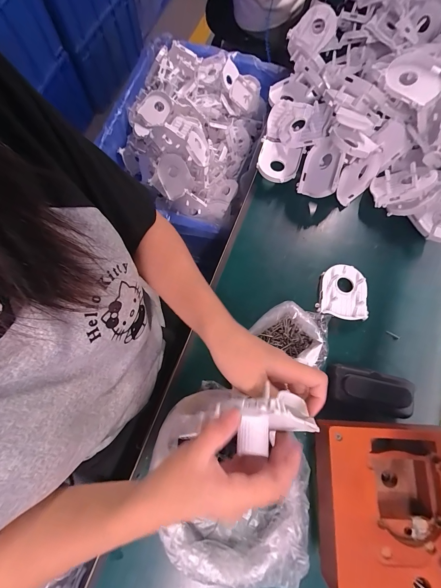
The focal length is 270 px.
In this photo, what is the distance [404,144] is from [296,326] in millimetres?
333

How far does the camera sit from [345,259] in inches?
16.06

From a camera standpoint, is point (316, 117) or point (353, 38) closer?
point (316, 117)

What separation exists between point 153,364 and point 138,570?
0.222 m

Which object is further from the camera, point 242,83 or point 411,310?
point 242,83

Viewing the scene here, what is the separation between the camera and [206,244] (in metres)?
0.586

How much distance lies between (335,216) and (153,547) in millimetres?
505

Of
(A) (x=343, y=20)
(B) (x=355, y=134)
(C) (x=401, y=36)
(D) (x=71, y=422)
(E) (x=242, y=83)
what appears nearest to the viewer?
(D) (x=71, y=422)

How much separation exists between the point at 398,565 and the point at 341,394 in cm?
15.3

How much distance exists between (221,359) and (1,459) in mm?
179

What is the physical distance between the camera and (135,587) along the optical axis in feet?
0.951

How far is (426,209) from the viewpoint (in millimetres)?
381

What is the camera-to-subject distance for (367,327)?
38.0 centimetres

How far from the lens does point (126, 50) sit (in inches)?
46.01

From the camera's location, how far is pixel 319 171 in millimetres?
412

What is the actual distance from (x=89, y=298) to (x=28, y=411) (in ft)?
0.327

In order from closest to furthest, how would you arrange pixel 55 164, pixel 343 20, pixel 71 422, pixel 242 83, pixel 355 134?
pixel 55 164
pixel 71 422
pixel 355 134
pixel 343 20
pixel 242 83

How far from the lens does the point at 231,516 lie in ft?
0.660

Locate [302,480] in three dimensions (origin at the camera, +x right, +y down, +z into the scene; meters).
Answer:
(0.093, 0.212, 0.302)

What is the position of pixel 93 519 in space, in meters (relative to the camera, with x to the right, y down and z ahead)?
(-0.109, 0.194, 0.229)

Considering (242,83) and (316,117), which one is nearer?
(316,117)

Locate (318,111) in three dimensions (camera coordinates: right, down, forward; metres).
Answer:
(0.149, -0.277, 0.404)

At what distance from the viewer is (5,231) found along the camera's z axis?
16.5 cm
